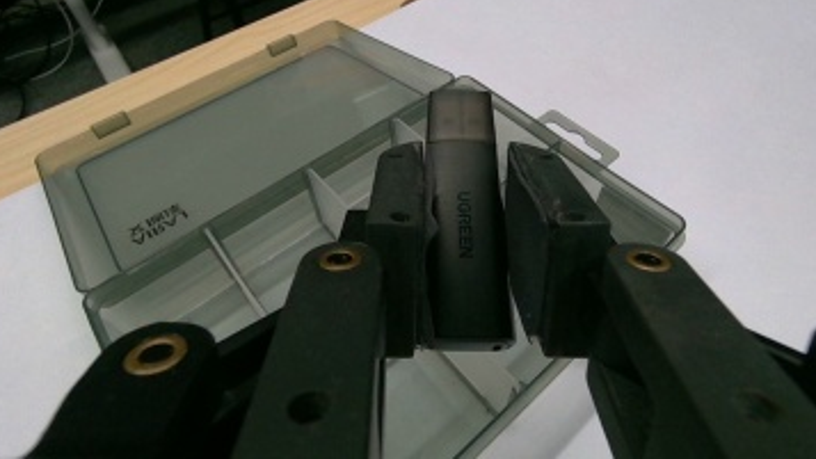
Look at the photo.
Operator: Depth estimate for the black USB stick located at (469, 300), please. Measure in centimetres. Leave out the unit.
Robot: 8.6
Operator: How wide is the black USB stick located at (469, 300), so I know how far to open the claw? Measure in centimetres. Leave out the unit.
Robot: 1.2
